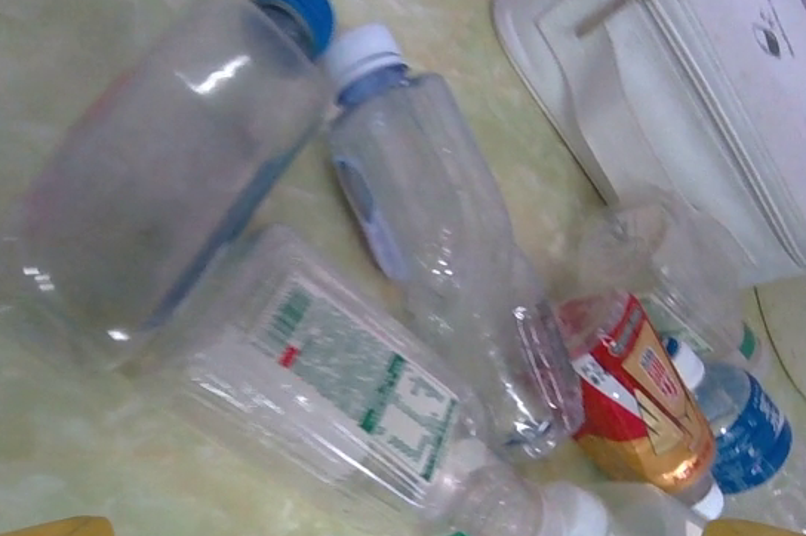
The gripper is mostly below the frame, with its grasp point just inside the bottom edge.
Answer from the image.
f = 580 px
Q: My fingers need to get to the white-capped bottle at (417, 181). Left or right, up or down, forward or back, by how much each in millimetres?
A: 3mm right, 14mm up, 151mm forward
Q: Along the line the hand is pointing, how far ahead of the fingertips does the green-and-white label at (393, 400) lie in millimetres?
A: roughly 71mm
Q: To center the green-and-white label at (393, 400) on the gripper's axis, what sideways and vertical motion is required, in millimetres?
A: 4mm left, 29mm down
